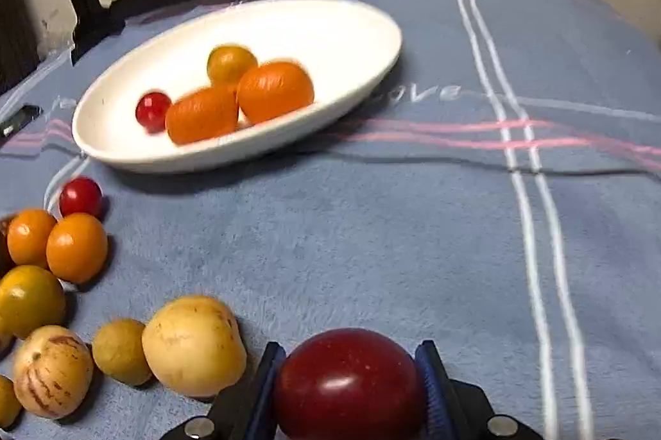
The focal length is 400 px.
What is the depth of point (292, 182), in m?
0.200
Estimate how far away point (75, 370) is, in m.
0.124
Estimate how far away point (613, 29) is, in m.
0.313
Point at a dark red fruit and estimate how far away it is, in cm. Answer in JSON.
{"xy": [349, 396], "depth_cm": 8.8}
